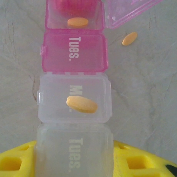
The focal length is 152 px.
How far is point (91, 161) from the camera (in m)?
0.077
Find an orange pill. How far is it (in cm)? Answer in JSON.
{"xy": [81, 104], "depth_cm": 8.5}
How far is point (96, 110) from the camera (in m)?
0.085
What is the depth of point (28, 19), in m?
0.141
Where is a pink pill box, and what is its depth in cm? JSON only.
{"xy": [75, 52], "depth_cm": 9.3}
